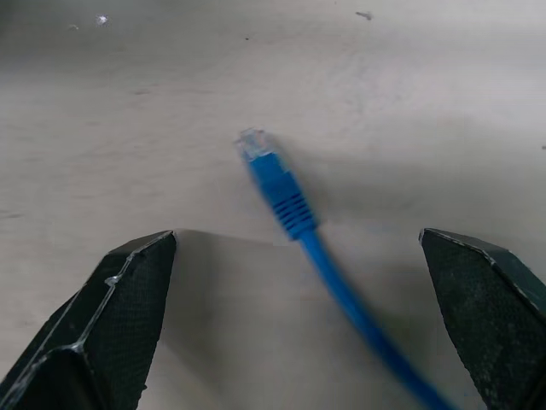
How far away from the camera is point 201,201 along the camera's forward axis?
0.109 metres

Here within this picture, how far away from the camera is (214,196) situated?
0.109 meters

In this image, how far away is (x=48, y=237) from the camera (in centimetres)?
10.1

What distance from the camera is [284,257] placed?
0.103m

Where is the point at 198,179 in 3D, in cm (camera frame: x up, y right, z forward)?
(0.8, -2.3, 11.2)

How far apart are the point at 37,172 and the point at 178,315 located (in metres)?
0.067

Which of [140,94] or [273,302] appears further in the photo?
[140,94]

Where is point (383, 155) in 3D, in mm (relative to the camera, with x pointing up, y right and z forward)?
(18, 41, 121)

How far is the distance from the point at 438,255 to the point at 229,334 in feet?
0.198

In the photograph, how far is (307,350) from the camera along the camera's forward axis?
92 mm

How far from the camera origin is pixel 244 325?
0.309 feet

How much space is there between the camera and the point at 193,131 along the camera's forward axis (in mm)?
120

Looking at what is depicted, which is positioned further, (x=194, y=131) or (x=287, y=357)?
(x=194, y=131)

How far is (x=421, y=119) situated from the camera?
13.0 centimetres

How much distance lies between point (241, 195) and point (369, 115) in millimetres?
61

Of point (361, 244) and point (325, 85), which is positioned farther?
point (325, 85)

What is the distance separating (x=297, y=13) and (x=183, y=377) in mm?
155

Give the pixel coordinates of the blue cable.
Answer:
(277, 190)
